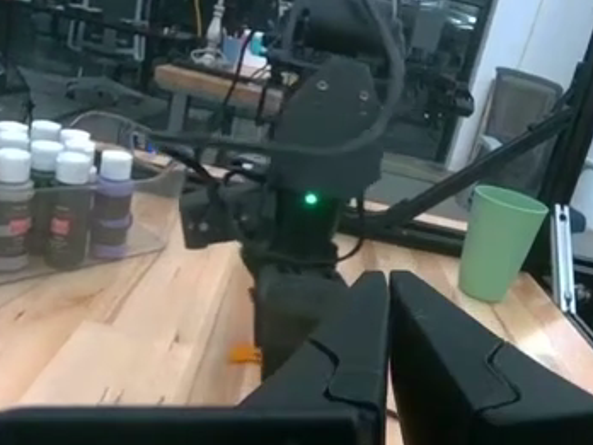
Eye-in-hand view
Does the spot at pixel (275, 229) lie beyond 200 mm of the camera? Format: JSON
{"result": true}
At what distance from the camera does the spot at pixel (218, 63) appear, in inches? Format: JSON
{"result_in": 86}
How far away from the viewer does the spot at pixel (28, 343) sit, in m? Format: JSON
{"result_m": 0.41}
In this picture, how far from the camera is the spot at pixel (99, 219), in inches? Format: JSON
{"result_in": 21}
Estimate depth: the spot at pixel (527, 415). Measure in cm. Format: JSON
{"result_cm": 5}
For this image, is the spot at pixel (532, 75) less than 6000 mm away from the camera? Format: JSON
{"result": true}
